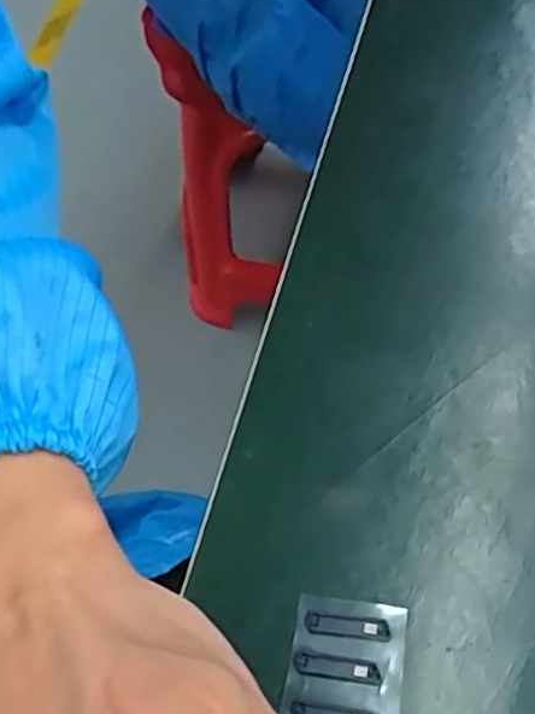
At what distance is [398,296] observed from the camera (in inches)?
11.84

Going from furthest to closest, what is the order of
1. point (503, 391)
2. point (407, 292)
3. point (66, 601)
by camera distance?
point (407, 292) > point (503, 391) > point (66, 601)

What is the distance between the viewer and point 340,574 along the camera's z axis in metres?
0.243

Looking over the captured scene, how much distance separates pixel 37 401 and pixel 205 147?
770 mm

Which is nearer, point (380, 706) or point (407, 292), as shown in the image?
point (380, 706)

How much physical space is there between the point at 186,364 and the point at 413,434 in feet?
3.460

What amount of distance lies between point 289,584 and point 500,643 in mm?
70

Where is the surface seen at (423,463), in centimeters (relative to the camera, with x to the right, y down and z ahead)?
(5.4, 3.7, 26.0)

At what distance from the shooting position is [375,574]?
0.791 feet

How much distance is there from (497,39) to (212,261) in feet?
2.575

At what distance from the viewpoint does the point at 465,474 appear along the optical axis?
25.7 centimetres

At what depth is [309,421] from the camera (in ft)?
0.897

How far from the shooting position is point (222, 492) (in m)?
0.261

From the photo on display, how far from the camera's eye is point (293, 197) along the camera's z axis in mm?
1357

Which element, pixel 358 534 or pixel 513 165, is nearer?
pixel 358 534

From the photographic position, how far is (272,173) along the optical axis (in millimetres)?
1420

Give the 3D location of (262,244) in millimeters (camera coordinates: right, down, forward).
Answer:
(-6, -191, 1389)

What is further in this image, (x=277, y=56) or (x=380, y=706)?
(x=277, y=56)

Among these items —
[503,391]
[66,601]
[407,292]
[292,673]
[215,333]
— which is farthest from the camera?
[215,333]

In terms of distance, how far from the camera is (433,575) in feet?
0.789

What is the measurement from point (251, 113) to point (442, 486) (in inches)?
25.68

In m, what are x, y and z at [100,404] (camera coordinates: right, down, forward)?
(-0.057, 0.017, 0.271)

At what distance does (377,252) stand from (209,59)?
21.94 inches
